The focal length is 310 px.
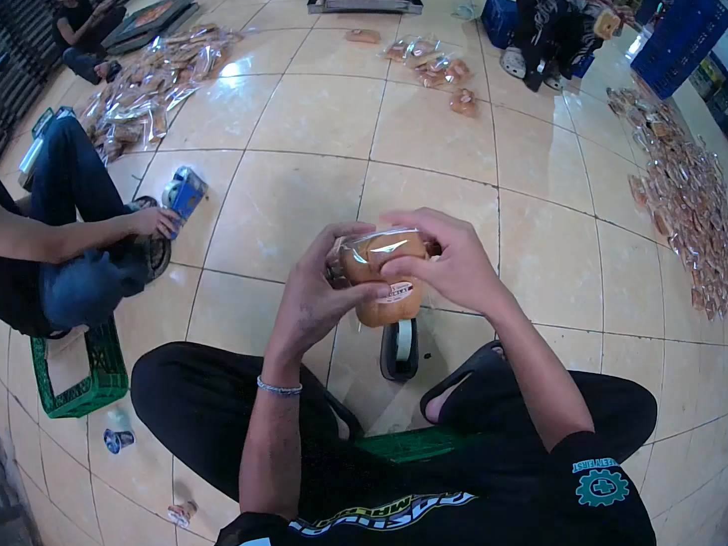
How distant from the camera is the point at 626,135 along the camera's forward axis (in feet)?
3.31

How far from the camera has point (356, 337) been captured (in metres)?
0.71

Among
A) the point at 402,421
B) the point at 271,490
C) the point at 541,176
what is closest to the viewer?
the point at 271,490

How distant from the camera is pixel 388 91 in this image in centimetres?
94.0

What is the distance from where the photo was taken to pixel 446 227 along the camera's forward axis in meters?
0.30

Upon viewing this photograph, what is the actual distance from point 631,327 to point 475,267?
3.052 feet

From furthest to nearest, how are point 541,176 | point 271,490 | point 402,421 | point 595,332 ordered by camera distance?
point 541,176 → point 595,332 → point 402,421 → point 271,490

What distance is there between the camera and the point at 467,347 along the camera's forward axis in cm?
71.4

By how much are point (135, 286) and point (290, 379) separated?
575mm

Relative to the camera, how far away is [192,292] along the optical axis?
29.05 inches

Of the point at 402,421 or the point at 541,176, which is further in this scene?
the point at 541,176

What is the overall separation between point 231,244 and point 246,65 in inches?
33.38

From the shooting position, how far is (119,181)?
2.689 feet

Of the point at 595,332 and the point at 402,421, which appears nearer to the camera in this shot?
the point at 402,421

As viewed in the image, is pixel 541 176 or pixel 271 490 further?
pixel 541 176

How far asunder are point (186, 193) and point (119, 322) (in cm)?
44.9

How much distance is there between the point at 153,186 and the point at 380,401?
38.32 inches

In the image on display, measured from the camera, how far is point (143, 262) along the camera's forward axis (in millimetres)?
658

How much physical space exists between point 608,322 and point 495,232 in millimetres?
497

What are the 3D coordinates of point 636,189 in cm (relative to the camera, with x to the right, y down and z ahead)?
(116.5, -36.9, 88.7)

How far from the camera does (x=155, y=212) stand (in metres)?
0.65

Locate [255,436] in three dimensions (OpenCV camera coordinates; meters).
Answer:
(-0.117, 0.173, 0.277)

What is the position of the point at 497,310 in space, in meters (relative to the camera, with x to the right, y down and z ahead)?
(0.142, 0.039, 0.303)
